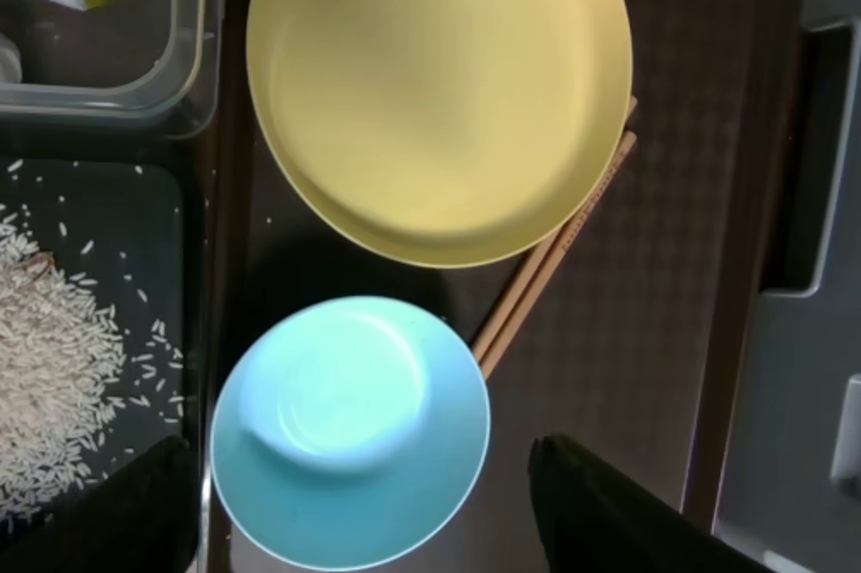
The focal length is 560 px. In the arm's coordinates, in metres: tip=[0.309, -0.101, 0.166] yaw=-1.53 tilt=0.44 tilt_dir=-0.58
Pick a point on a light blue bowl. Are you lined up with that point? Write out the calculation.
Light blue bowl: at (350, 423)
Spot straight below the gripper: (260, 303)
Gap right in the picture: about 0.043 m
Gap up in the picture: about -0.061 m
Picture right, in the arm's axes = (cos(yaw), sin(yaw)) = (cos(-1.53), sin(-1.53)) = (0.041, -0.999)
Picture up, in the arm's axes = (-sin(yaw), cos(yaw)) = (0.999, 0.041)
Move = gap right * picture right + gap up * picture up = 0.043 * (0.041, -0.999) + (-0.061) * (0.999, 0.041) = (-0.059, -0.045) m
Goal = tip + move = (0.309, -0.101) + (-0.059, -0.045) = (0.250, -0.146) m
Length of the move = sqrt((-0.059)^2 + (-0.045)^2) = 0.074 m
Lined up (within 0.02 m)? 0.074 >= 0.02, so no
